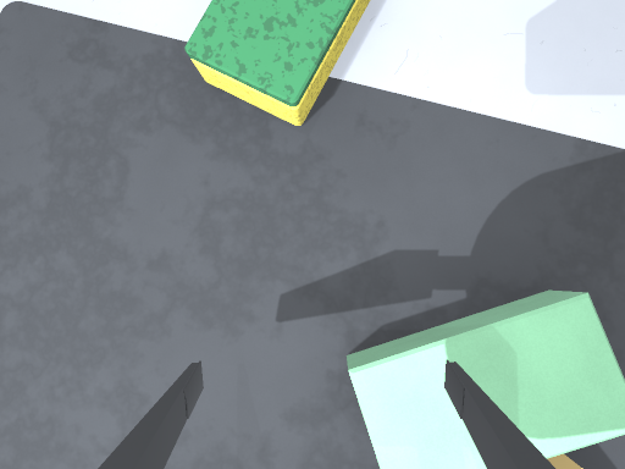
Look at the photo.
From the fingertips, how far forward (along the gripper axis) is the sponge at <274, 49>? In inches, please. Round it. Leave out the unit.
2
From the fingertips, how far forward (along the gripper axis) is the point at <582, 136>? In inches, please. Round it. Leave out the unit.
3
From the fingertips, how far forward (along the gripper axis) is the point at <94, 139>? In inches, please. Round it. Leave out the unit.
3
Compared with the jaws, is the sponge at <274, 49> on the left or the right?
left
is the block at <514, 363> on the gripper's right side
yes
